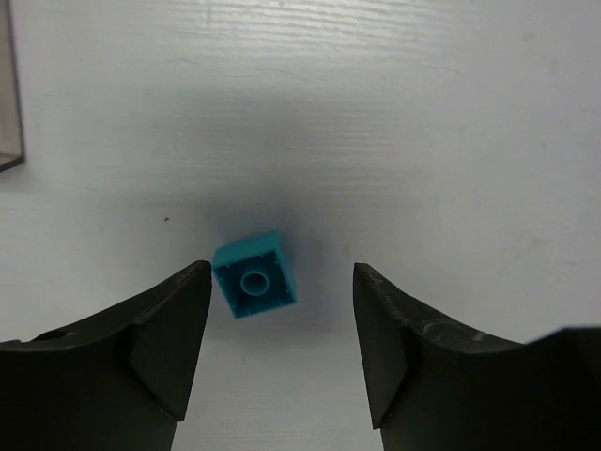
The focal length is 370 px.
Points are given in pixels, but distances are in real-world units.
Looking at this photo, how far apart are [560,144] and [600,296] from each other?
0.328 ft

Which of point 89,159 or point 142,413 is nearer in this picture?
point 142,413

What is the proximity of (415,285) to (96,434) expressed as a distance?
168 mm

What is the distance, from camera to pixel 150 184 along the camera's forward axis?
0.174m

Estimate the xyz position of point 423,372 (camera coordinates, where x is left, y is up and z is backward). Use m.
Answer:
(-0.024, -0.026, -0.066)

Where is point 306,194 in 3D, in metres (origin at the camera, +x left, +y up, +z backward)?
(-0.006, 0.017, -0.179)

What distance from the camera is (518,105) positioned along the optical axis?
0.165 m

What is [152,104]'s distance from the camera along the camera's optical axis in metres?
0.160

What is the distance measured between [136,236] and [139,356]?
112 millimetres

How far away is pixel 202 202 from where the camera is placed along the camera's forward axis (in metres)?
0.179

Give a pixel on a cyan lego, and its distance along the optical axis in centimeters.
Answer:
(255, 275), 17.9 centimeters

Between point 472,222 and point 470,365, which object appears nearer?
point 470,365

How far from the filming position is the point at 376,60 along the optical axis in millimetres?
156

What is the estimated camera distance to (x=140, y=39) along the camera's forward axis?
150 millimetres

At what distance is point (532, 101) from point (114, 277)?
0.725 ft

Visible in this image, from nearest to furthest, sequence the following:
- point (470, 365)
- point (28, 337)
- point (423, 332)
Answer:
point (470, 365)
point (423, 332)
point (28, 337)

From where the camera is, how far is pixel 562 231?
0.192m

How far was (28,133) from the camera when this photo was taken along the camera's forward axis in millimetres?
163
